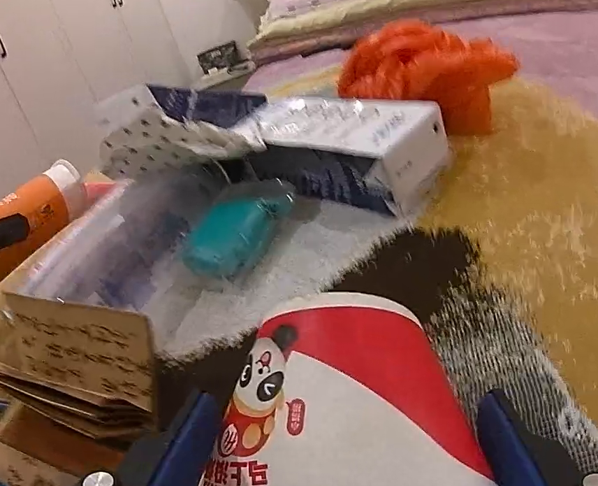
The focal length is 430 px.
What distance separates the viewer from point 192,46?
238.0 cm

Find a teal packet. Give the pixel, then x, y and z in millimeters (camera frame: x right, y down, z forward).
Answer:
(234, 235), at (-32, -4, 211)

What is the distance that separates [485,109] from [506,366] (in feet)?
0.544

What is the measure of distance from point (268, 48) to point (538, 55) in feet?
3.310

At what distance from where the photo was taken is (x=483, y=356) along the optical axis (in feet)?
0.445

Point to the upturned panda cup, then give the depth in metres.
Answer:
[346, 452], 0.083 metres

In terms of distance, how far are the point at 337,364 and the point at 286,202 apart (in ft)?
0.458

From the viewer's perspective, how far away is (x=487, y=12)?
133.4cm

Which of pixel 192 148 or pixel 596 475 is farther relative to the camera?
pixel 192 148

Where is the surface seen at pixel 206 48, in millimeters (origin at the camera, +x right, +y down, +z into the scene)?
(-578, -1172, 2379)

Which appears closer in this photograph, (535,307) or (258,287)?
(535,307)

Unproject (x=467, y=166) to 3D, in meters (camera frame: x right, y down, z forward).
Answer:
(0.091, -0.044, 0.222)

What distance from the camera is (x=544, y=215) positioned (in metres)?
0.173

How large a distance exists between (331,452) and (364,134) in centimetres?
16.3

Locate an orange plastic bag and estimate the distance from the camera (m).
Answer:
(429, 70), 0.225 m

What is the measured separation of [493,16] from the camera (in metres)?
1.335

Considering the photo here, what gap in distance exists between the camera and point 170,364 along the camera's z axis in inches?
7.47

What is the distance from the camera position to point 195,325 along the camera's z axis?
0.670ft

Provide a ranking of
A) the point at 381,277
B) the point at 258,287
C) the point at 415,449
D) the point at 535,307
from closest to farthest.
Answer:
the point at 415,449
the point at 535,307
the point at 381,277
the point at 258,287

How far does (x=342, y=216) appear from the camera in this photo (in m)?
0.228
